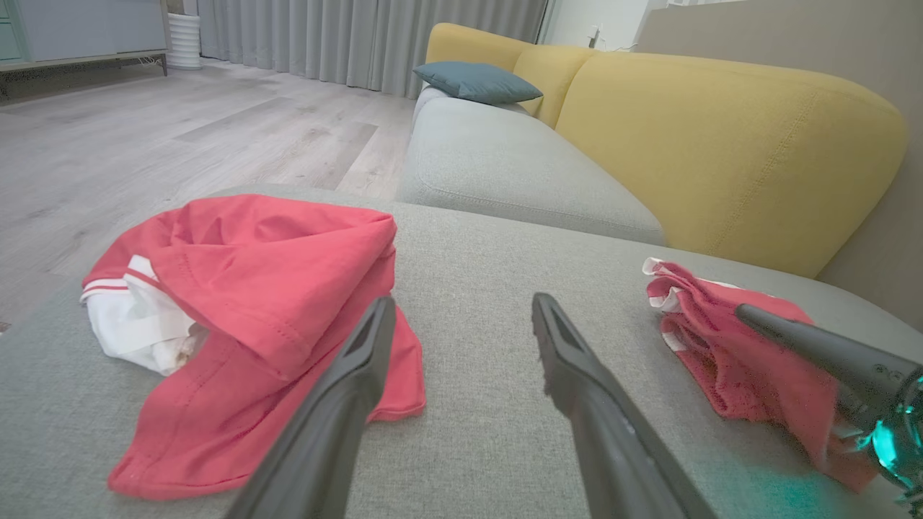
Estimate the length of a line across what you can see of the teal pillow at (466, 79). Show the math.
Physical size ≈ 63.8 cm
Edge pixels: (415, 68), (541, 95)
Apparent size = √((541 − 415)² + (95 − 68)²) = 129 px
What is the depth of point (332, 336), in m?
0.191
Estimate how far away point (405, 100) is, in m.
3.240
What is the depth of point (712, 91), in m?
0.734
